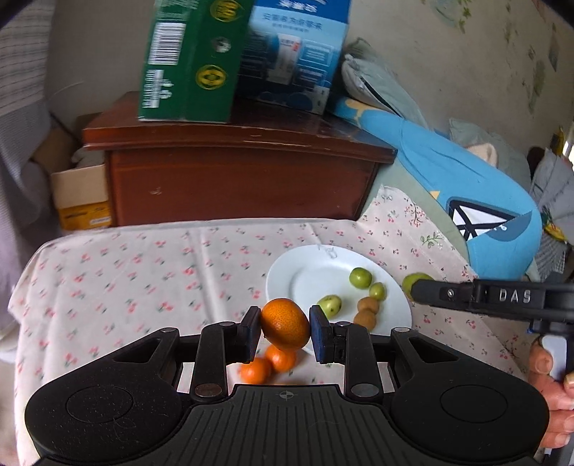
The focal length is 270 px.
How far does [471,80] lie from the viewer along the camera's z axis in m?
0.81

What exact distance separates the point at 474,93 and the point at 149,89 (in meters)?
1.32

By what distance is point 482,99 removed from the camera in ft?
2.92

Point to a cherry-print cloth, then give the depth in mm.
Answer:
[143,272], 305 mm

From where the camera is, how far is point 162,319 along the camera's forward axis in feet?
0.87

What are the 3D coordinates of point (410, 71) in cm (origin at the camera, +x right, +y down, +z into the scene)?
(44.9, -64.2, 73.9)

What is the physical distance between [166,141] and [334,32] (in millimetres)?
434

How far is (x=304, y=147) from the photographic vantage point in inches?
14.17

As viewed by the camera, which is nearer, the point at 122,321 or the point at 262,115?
the point at 122,321

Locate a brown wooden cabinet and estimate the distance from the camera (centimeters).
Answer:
(233, 172), 36.2 centimeters

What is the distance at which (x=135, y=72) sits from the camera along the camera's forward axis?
0.49 metres

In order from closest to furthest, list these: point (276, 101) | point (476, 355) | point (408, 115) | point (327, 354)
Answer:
point (327, 354)
point (476, 355)
point (408, 115)
point (276, 101)

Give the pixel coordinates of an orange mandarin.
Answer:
(285, 323)

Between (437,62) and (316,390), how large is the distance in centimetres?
116.7

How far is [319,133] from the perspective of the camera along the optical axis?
0.37 metres

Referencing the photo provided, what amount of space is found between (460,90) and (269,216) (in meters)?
1.09

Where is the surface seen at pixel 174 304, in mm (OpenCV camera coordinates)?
(-129, 66, 284)

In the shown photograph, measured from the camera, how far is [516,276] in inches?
10.34

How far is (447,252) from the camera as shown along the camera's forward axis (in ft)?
1.18

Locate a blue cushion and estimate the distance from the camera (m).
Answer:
(466, 201), 0.327 m

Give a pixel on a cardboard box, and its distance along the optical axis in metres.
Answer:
(80,197), 0.378 metres

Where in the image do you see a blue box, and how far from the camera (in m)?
(294, 54), 0.458 m

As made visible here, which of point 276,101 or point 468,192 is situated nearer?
point 468,192
